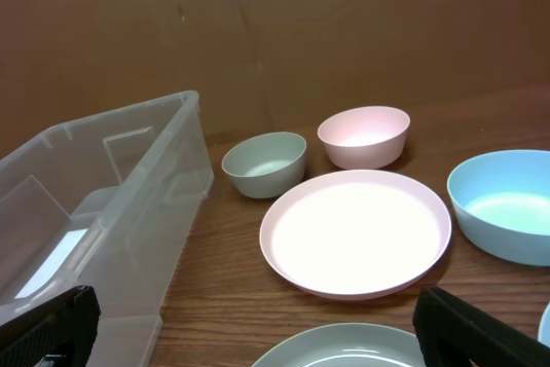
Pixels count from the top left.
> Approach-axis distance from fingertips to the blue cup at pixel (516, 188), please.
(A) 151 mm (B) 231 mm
B
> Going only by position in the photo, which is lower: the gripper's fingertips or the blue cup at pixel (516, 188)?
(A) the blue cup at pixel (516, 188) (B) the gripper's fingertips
B
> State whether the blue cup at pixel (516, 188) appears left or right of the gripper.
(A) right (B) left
A
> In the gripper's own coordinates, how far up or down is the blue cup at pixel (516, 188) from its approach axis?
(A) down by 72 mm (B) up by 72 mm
A
